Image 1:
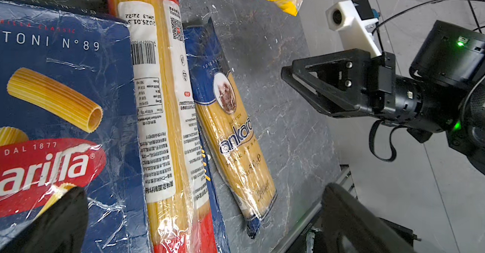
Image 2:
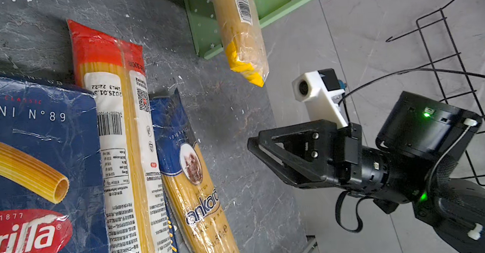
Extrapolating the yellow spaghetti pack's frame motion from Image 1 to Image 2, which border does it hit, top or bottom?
bottom
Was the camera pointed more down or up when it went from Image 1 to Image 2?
up
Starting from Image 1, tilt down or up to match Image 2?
up
